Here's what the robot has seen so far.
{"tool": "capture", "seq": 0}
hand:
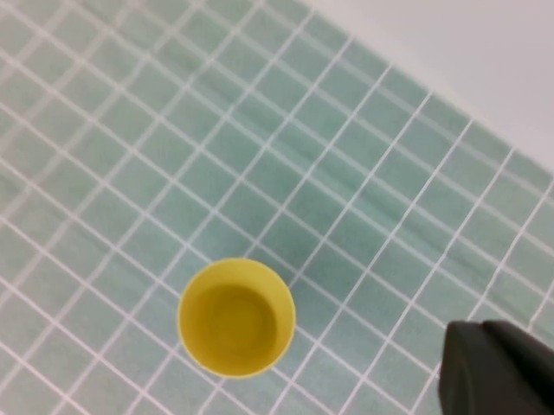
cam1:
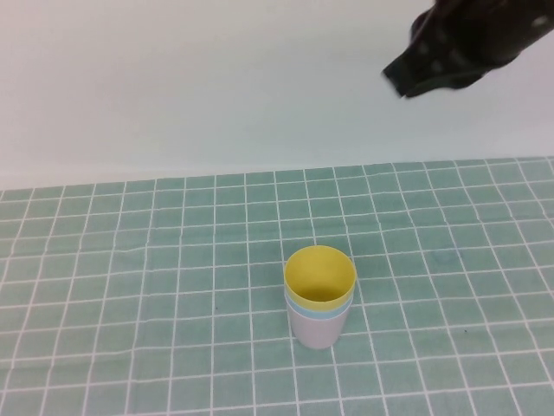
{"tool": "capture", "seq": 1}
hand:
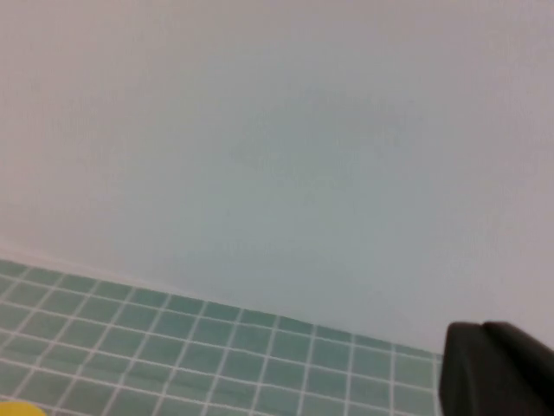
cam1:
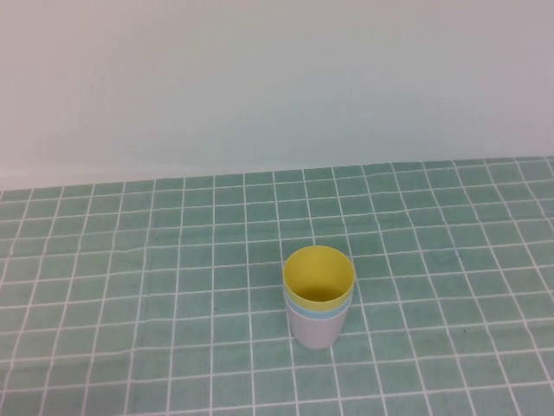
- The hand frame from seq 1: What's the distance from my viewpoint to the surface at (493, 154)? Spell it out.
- Twenty inches
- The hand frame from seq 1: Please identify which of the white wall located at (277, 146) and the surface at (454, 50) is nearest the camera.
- The surface at (454, 50)
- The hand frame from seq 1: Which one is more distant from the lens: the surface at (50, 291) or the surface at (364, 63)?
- The surface at (50, 291)
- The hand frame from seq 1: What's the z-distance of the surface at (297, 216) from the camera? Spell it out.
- Twenty-three inches
